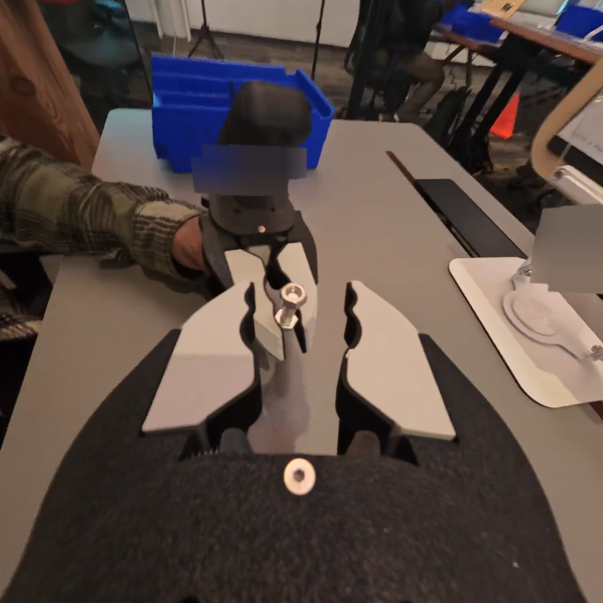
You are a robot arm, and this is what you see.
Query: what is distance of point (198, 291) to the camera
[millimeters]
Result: It's about 310 mm away.
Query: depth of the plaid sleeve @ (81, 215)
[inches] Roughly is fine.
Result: It's about 11 in away.
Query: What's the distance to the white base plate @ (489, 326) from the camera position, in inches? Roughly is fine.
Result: 13 in, roughly.
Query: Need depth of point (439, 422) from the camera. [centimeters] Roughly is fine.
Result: I'd estimate 6 cm.
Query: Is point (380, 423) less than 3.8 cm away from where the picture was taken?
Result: no
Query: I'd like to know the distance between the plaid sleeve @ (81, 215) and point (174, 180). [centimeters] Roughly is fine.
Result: Roughly 19 cm in a straight line.
